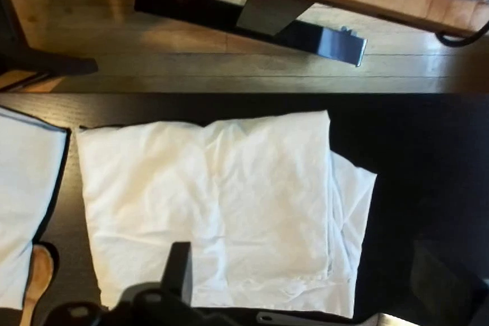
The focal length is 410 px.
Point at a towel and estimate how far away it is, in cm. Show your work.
Location: (213, 209)
Endpoints: (87, 230), (368, 212)
Size in pixels = √((368 − 87)² + (230 − 212)²) = 282 px
Actual size ≈ 38.7 cm
Depth = focal length × actual size / size in pixels = 410 × 38.7 / 282 = 56.3 cm
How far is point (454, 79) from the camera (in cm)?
132.8
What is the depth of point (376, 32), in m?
1.279
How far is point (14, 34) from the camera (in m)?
0.781
